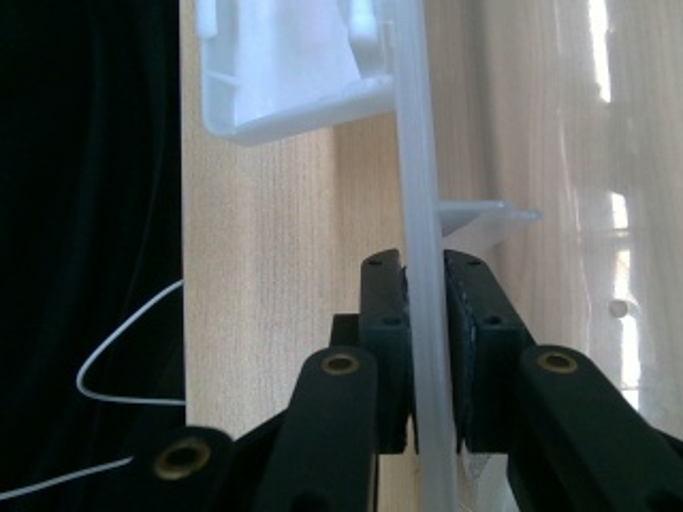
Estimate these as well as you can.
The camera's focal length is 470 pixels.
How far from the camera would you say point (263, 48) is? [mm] Estimated at 107 mm.
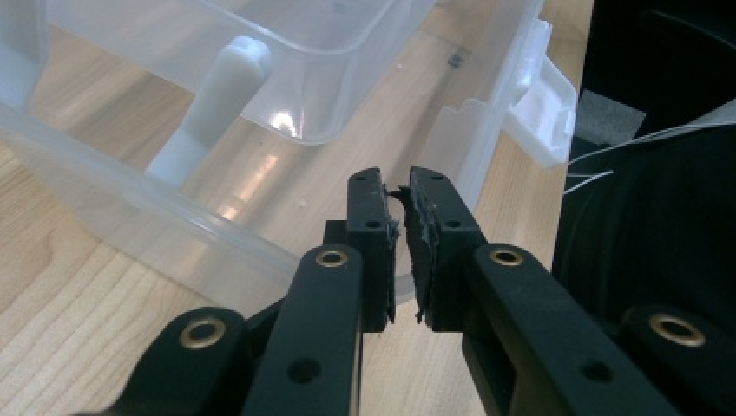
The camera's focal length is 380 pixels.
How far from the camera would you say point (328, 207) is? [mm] Estimated at 231 mm.
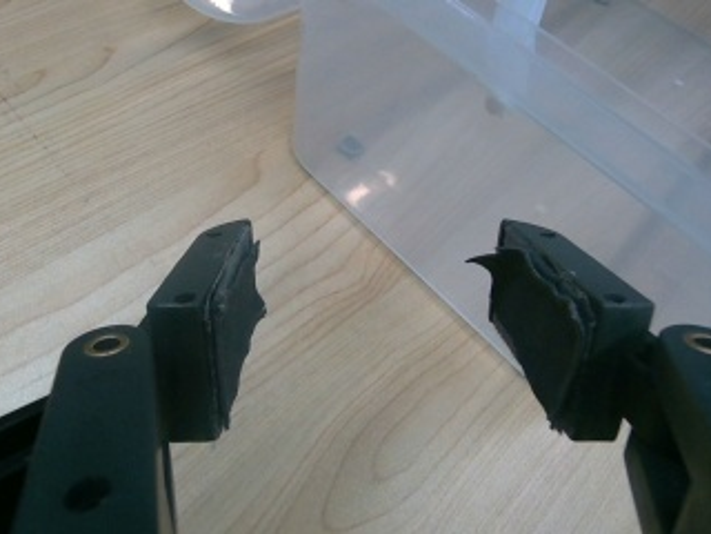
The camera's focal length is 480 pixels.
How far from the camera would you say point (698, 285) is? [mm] Estimated at 113 mm.
